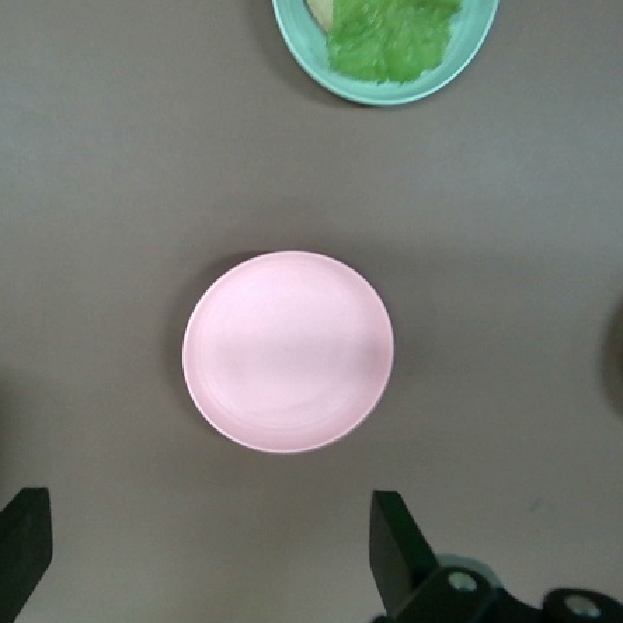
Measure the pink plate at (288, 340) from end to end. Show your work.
Physical size ≈ 20.0 cm
Edge pixels: (214, 426), (362, 278)
Apparent size = √((362 - 214)² + (426 - 278)²) = 209 px
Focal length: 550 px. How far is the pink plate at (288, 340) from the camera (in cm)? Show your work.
Distance = focal length · physical size / apparent size = 550 · 20.0 / 209 = 52.6 cm
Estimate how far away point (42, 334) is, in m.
0.508
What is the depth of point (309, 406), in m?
0.548
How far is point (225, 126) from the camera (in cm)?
48.2
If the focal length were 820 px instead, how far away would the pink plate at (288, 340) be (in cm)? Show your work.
Distance = focal length · physical size / apparent size = 820 · 20.0 / 209 = 78.5 cm
